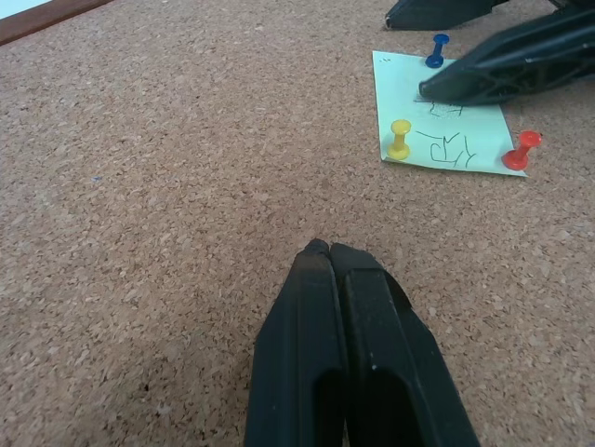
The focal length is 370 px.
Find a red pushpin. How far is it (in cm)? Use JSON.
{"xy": [523, 151], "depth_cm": 12.5}
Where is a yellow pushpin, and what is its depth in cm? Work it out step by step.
Location: (400, 140)
Endpoints: (398, 160), (400, 119)
Apparent size = √((400 − 398)² + (160 − 119)²) = 41 px
Real size ≈ 1.4 cm
Depth = focal length × real size / apparent size = 370 × 1.4 / 41 = 12.6 cm
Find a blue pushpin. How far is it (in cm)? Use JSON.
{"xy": [436, 50], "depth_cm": 16.1}
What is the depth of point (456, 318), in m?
0.098
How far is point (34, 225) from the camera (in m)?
0.110
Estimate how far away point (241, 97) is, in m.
0.148
